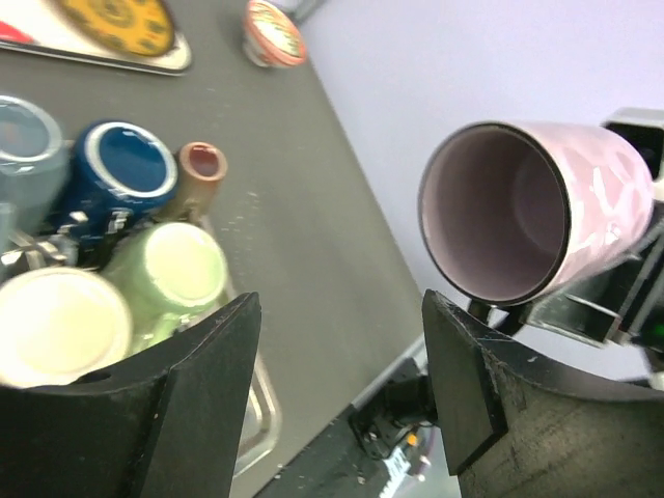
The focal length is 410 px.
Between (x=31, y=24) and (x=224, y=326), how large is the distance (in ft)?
1.532

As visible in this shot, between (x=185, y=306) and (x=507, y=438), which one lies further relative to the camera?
(x=185, y=306)

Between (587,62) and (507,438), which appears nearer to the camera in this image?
(507,438)

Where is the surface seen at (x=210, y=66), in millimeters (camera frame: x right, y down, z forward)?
(-186, -267, 587)

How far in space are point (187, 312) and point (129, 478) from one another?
0.269 metres

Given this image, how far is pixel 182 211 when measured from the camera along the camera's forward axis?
0.401 meters

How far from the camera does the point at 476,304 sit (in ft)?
0.757

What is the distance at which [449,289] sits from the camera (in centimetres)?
83.2

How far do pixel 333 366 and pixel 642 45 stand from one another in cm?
65.3

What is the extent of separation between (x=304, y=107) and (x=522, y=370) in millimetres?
734

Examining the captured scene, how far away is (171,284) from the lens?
0.313 meters

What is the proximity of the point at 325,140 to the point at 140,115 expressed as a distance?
36.3cm

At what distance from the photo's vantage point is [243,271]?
1.607 feet

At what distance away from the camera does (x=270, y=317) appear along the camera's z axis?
1.618 ft

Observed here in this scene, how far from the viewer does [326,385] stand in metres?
0.521

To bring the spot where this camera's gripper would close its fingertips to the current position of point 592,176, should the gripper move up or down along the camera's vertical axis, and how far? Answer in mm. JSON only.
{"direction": "up", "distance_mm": 50}

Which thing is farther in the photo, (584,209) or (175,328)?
(175,328)

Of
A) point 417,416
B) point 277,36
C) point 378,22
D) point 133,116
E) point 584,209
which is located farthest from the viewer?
point 378,22

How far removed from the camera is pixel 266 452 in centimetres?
41.1

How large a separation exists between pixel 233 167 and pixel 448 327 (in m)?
0.483

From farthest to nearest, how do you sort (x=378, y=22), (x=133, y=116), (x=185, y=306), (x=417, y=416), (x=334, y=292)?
(x=378, y=22), (x=334, y=292), (x=417, y=416), (x=133, y=116), (x=185, y=306)

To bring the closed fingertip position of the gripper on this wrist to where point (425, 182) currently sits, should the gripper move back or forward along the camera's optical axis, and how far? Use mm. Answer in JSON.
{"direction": "forward", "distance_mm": 66}

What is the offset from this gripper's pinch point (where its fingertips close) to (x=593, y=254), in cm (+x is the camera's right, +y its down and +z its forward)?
(11.4, -1.7, 3.1)

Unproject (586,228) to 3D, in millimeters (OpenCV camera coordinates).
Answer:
(104, -9, 167)

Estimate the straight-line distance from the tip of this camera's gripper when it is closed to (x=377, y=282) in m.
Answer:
0.560

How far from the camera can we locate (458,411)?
0.340ft

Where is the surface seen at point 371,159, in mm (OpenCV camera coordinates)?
(74, -193, 867)
